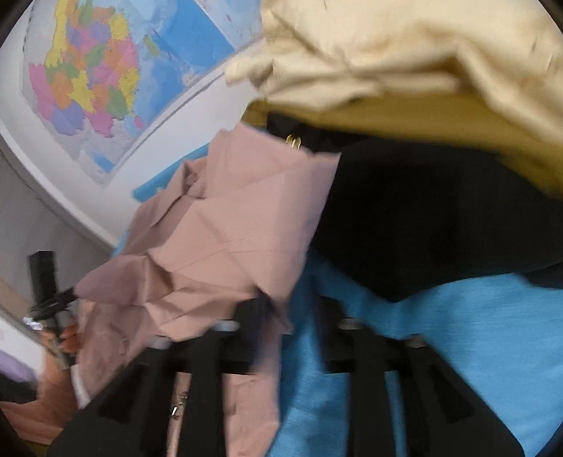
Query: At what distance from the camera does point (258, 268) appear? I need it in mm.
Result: 105
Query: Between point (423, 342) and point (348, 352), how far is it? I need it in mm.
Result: 28
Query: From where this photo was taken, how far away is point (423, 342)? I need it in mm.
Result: 58
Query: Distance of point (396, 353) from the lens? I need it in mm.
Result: 60
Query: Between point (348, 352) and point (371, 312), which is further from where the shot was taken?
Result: point (371, 312)
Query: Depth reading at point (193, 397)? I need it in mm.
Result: 42
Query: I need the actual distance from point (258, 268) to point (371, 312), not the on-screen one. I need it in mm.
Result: 95
